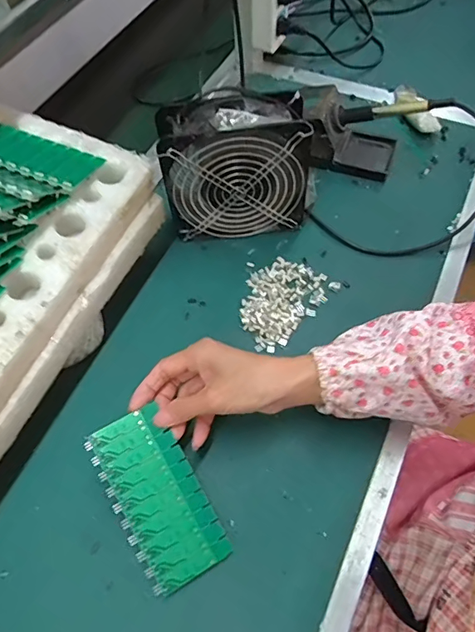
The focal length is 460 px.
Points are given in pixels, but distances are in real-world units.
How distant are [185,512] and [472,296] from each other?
4.440ft

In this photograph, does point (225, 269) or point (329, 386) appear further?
point (225, 269)

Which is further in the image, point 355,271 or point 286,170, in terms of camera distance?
point 355,271

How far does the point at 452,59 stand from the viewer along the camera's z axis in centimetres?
91.2

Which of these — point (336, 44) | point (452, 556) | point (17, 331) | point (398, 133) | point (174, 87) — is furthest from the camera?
point (336, 44)

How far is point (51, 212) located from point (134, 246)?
8.2 centimetres

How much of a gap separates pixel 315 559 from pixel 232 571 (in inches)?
2.74

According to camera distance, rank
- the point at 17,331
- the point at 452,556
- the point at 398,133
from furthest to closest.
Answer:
the point at 398,133, the point at 452,556, the point at 17,331

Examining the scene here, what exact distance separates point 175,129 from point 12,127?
0.532 ft

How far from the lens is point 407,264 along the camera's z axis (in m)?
0.53

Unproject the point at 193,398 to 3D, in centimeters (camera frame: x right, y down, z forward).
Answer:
(-3.7, 6.8, 38.0)

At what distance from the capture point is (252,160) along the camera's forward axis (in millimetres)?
460

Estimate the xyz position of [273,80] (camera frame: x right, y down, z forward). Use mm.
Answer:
(56, -364, 714)

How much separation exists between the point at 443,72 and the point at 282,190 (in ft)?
2.29

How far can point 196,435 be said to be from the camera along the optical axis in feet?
1.31

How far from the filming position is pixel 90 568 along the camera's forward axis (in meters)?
0.39

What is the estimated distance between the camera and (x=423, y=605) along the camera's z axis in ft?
1.44

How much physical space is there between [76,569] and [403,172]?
0.57 m

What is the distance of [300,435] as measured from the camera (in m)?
0.43

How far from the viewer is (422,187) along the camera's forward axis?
59.1 centimetres

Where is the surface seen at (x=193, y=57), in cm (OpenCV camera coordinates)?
(-6.2, -36.9, 66.1)

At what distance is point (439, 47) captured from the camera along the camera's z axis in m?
0.90

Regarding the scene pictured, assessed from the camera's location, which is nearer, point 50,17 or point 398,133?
point 398,133
